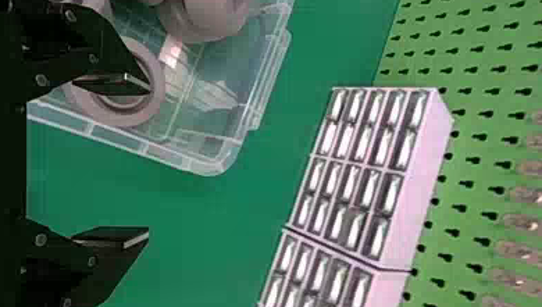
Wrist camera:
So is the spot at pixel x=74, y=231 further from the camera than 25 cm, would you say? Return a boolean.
true
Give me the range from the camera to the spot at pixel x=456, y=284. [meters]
~0.536 m
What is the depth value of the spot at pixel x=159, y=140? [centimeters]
~42.4 cm
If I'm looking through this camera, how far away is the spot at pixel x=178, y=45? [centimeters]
~42.6 cm
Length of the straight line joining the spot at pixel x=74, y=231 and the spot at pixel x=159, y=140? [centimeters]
~15.4 cm
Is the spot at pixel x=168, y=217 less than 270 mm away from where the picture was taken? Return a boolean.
false
